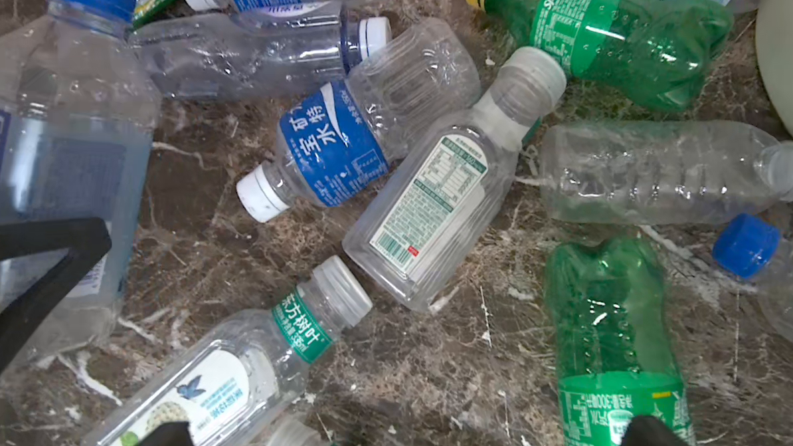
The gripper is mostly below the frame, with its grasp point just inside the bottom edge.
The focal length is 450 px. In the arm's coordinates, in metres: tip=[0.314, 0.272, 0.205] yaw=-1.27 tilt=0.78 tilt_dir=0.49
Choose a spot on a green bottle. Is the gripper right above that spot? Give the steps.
Green bottle: pixel (641, 40)
Spot straight below the gripper: (458, 369)
Error right in the image ≈ 0.111 m
Error up in the image ≈ 0.166 m
Image right, in the arm's axes = (cos(yaw), sin(yaw)) = (cos(-1.27), sin(-1.27)) = (0.296, -0.955)
Image up, in the arm's axes = (-sin(yaw), cos(yaw)) = (0.955, 0.296)
Move = error right · image right + error up · image up = 0.111 · (0.296, -0.955) + 0.166 · (0.955, 0.296) = (0.191, -0.057) m
New position = tip + move = (0.314, 0.272) + (0.191, -0.057) = (0.505, 0.215) m
Length of the move = √(0.191² + (-0.057)²) = 0.199 m
Lined up (within 0.02 m)? 0.199 ≥ 0.02, so no
